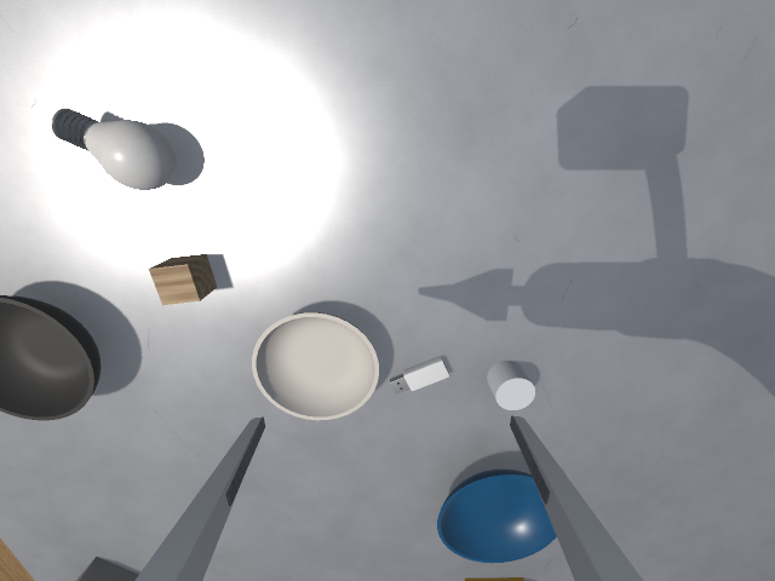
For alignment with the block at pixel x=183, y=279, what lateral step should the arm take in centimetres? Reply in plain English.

12.2 centimetres left.

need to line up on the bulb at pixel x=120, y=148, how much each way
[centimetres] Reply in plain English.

13.2 centimetres left and 8.6 centimetres up in the end effector's frame.

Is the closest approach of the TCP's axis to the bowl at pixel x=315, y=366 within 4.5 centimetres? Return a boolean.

False

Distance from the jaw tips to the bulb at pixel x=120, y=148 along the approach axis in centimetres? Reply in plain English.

Close to 9.3 centimetres.

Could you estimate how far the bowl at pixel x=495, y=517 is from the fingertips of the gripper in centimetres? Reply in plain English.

Estimated at 27.5 centimetres.

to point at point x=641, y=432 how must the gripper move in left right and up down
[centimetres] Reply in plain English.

Needs 21.1 centimetres right and 13.2 centimetres down to point at point x=641, y=432.

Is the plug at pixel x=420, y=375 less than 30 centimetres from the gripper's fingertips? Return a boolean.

True

